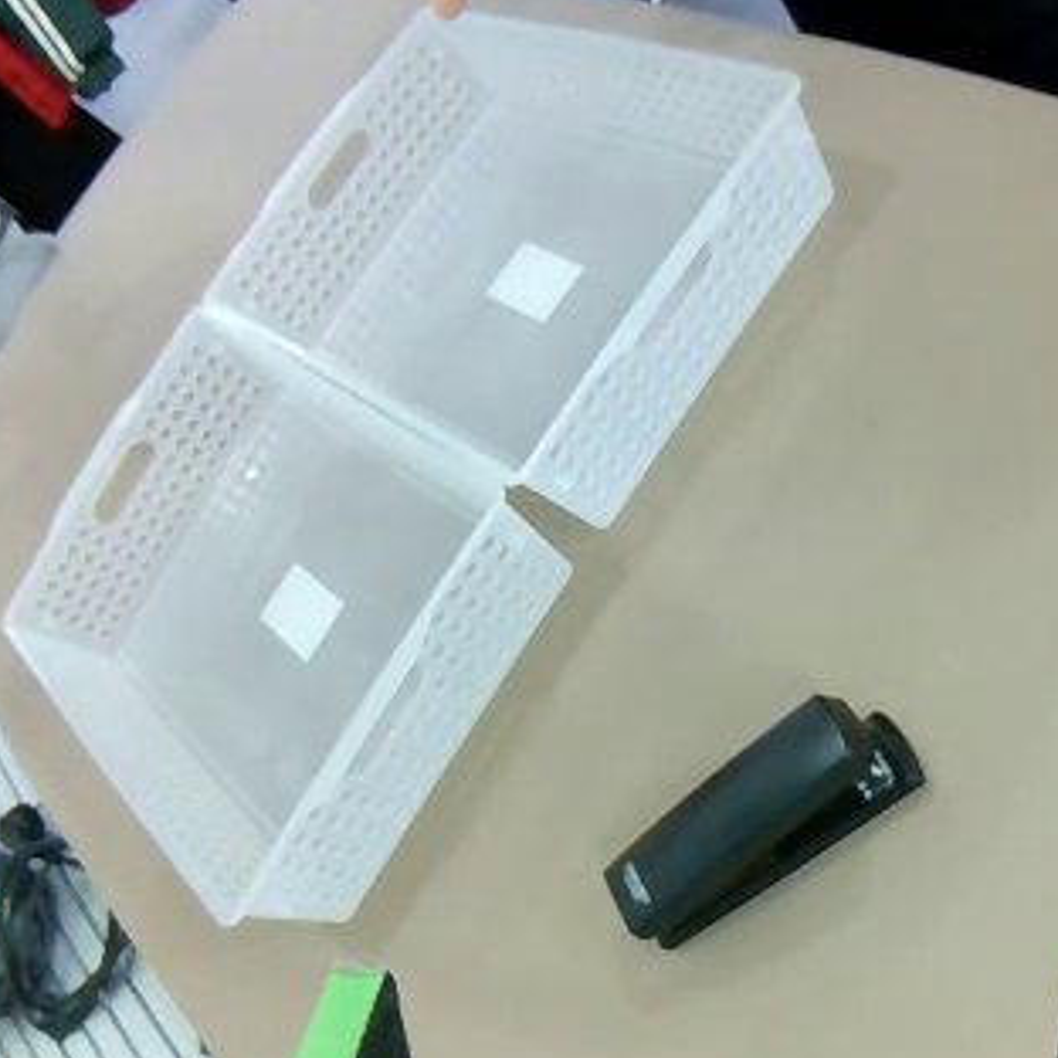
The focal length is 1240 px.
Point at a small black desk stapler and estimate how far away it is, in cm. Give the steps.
Location: (825, 768)
Edge pixels: (619, 907), (893, 724)
Size in pixels = sqrt((893 - 619)^2 + (907 - 724)^2) = 329 px
True size ≈ 11.9 cm
Depth = focal length * true size / size in pixels = 1240 * 11.9 / 329 = 44.9 cm
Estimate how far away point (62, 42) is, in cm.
154.3
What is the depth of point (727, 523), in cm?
51.7
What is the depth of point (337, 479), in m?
0.63
